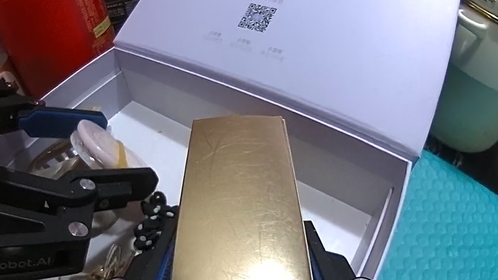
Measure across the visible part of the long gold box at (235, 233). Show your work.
True span ≈ 4.1 cm
Edge pixels: (175, 233), (305, 233)
Span in the image = 305 - 175 = 130 px
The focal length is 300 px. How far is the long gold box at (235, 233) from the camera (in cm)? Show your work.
Depth = focal length · true span / span in the image = 300 · 4.1 / 130 = 9.5 cm
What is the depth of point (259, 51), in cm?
16.2
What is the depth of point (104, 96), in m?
0.22
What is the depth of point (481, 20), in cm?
12.9
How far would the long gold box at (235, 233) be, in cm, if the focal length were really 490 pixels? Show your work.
Depth = focal length · true span / span in the image = 490 · 4.1 / 130 = 15.5 cm
